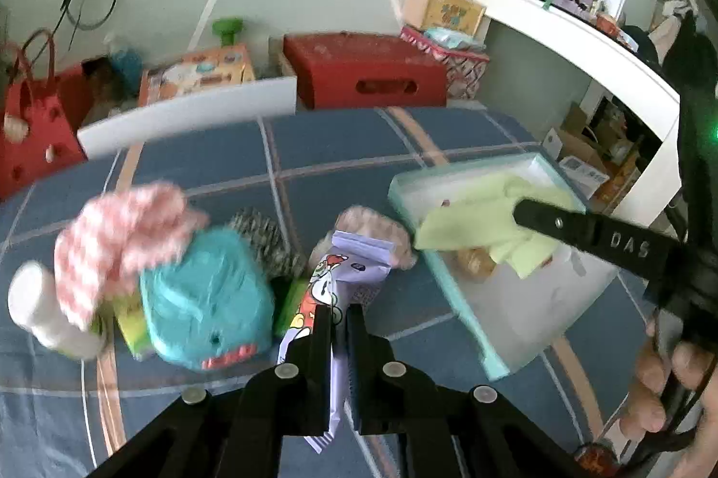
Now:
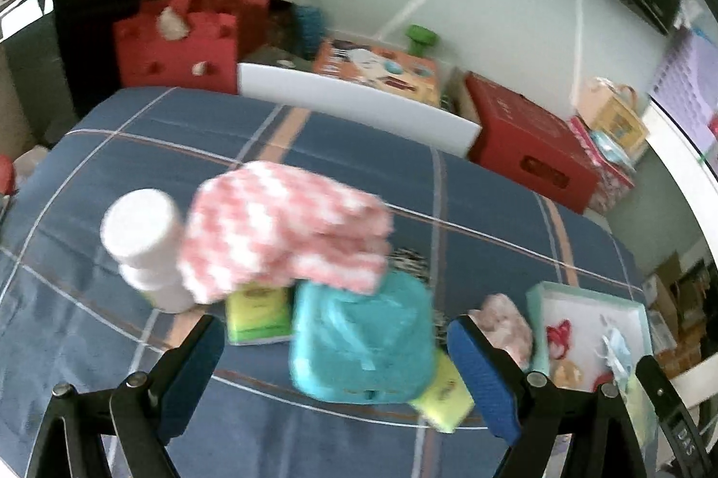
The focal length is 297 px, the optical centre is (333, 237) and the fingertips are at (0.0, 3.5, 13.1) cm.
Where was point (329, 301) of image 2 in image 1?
[156, 280]
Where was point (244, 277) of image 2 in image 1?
[96, 293]
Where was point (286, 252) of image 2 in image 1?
[116, 259]
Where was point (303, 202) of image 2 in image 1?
[111, 215]
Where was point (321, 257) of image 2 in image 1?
[138, 249]
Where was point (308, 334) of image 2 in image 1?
[150, 312]
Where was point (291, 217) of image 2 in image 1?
[107, 230]
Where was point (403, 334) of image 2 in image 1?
[218, 277]
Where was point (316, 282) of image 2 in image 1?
[140, 269]
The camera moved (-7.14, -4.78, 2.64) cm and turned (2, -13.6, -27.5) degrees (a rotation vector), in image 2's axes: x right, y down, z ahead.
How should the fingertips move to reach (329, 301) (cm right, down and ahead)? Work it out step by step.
In image 1: (156, 280)
Lens distortion: too large to triangulate
Depth by eye ≈ 15.8 cm
Right of the camera = (x - centre x) × depth / focal length = (329 - 333) × 15.8 / 297 = -0.2 cm
Down from the camera = (y - centre y) × depth / focal length = (301 - 237) × 15.8 / 297 = 3.4 cm
Offset = (right, down, depth) - fingertips = (-0.2, 3.4, 15.8) - (0.0, 3.5, 13.1) = (-0.2, -0.1, 2.7) cm
Between the fingers? no
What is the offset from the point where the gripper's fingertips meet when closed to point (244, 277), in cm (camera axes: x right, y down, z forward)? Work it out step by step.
In image 1: (96, 293)
Lens distortion: too large to triangulate
Depth by eye ≈ 15.3 cm
Right of the camera ≈ -4.8 cm
Down from the camera ≈ 2.1 cm
Offset = (right, down, depth) - fingertips = (-4.8, 2.1, 15.3) - (0.0, 3.5, 13.1) = (-4.8, -1.4, 2.2) cm
Between the fingers? no
